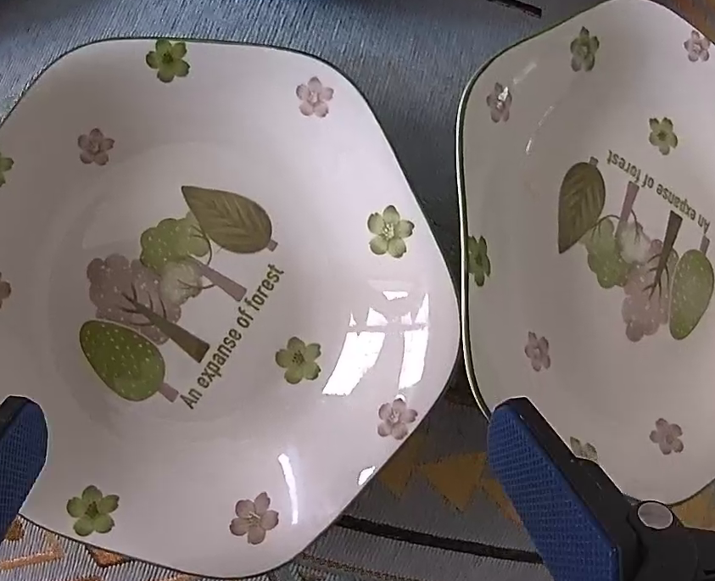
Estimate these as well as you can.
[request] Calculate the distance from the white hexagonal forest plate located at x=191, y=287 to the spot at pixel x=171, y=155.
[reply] 2.0 inches
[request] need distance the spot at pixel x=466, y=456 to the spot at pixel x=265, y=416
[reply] 3.1 inches
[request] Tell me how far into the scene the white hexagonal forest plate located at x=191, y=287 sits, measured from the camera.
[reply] 7.4 inches
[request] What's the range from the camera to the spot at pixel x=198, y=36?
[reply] 7.7 inches
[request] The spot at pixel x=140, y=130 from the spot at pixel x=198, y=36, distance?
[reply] 2.1 inches
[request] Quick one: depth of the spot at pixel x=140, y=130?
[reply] 7.1 inches
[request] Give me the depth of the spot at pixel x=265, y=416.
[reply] 7.4 inches
